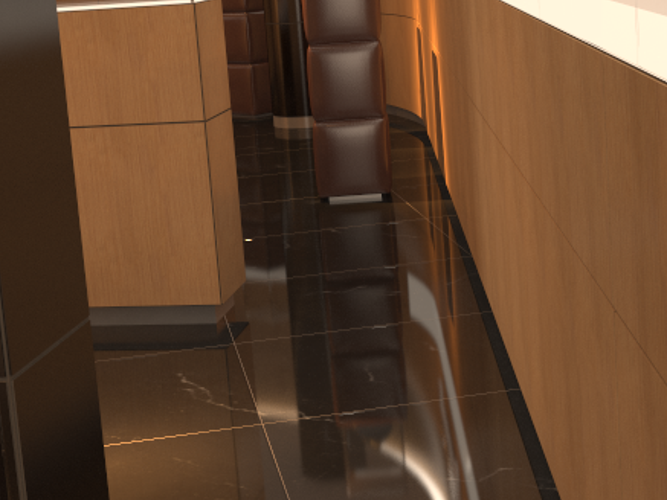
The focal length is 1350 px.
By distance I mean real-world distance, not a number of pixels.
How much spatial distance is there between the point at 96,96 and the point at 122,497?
2.20 m

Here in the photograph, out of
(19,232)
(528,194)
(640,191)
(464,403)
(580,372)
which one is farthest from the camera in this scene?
(464,403)

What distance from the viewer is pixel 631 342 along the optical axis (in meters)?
2.55

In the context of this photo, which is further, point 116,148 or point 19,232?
point 116,148

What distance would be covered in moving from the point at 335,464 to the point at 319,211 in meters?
4.04

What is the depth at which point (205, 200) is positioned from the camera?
599 cm

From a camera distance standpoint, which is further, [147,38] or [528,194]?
[147,38]

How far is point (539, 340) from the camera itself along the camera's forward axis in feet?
13.3

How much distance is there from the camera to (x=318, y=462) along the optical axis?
451 centimetres

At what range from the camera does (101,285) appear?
618 centimetres

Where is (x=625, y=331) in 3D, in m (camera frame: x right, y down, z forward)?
(0.56, 0.16, 2.60)

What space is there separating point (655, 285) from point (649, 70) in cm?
36

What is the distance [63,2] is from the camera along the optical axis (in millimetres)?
5893

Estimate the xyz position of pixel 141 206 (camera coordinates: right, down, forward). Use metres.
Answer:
(-0.86, -0.20, 6.05)

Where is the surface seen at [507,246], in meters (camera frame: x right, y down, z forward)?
(0.62, -0.01, 4.79)

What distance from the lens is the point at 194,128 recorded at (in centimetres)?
591

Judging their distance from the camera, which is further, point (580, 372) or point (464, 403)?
point (464, 403)

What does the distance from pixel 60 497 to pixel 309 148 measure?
8134 millimetres

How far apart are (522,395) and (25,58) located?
280 centimetres

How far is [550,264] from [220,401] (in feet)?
6.20

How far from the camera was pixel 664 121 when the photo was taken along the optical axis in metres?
2.10

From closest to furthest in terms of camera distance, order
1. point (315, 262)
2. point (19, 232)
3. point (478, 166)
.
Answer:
point (19, 232) < point (478, 166) < point (315, 262)

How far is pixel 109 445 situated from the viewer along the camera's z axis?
15.8 feet
